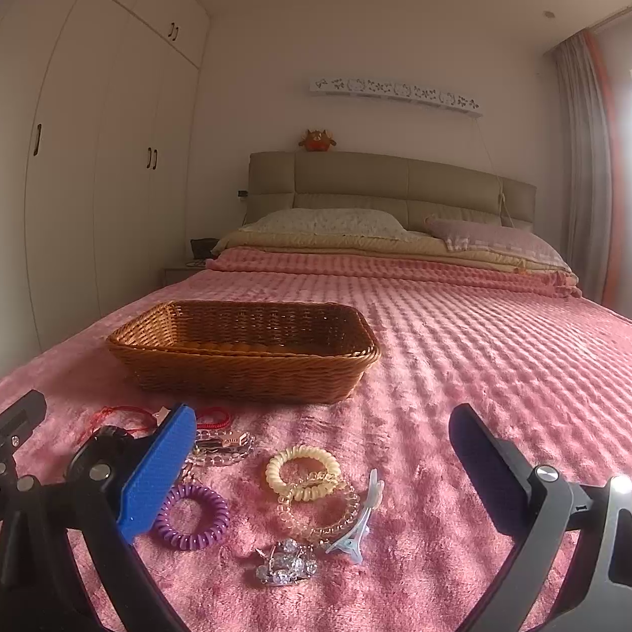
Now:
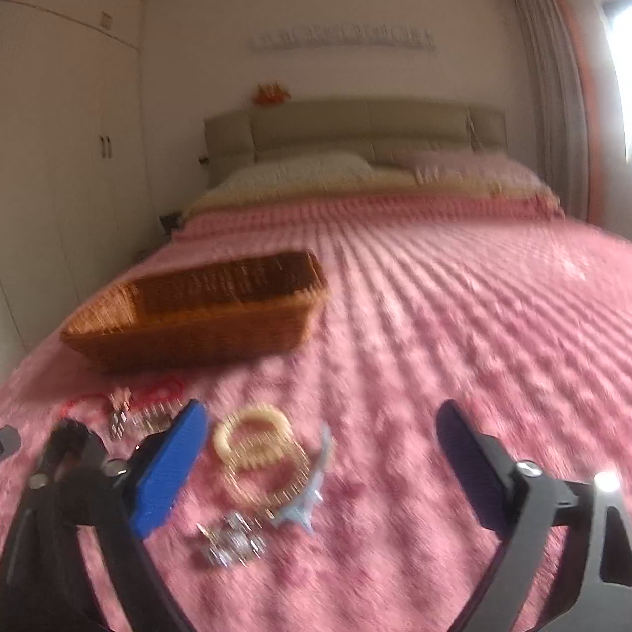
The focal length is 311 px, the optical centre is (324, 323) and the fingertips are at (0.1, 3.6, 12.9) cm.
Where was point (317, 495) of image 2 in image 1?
[365, 528]
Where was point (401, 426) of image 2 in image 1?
[435, 477]
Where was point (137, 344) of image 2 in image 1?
[184, 367]
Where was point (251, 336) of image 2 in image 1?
[302, 382]
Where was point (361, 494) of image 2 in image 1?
[402, 530]
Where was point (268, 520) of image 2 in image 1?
[320, 547]
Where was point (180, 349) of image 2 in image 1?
[228, 381]
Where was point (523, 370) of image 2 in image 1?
[537, 439]
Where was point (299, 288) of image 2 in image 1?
[343, 343]
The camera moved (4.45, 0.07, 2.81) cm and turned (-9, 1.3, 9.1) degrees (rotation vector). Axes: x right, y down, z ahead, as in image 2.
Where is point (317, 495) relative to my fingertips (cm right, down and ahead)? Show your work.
In image 1: (365, 528)
Lens distortion: too large to triangulate
Estimated depth: about 16.0 cm
Right of the camera: about -0.4 cm
Down from the camera: about 9.9 cm
From the fingertips = (right, down, depth) - fingertips = (-0.4, 9.9, 16.0) - (0.1, 3.6, 12.9) = (-0.5, 6.3, 3.1) cm
Would the fingertips close on that exact spot? no
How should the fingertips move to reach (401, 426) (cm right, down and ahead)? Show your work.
In image 1: (435, 477)
Lens distortion: too large to triangulate
Estimated depth: about 20.0 cm
Right of the camera: about 5.3 cm
Down from the camera: about 7.1 cm
From the fingertips = (right, down, depth) - fingertips = (5.3, 7.1, 20.0) - (0.1, 3.6, 12.9) = (5.2, 3.5, 7.1) cm
Would the fingertips close on that exact spot? no
